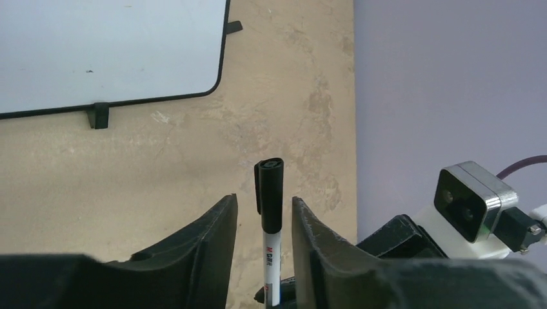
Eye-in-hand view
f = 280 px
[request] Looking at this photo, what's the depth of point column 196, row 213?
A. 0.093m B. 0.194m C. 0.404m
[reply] C. 0.404m
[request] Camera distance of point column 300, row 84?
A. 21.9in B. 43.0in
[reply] A. 21.9in
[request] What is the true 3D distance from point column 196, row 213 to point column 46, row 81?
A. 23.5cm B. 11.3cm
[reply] A. 23.5cm
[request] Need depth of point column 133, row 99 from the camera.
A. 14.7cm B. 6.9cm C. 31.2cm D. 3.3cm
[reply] C. 31.2cm
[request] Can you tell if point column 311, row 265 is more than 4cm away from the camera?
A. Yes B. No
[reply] A. Yes
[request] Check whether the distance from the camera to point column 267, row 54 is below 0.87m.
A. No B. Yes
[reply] B. Yes
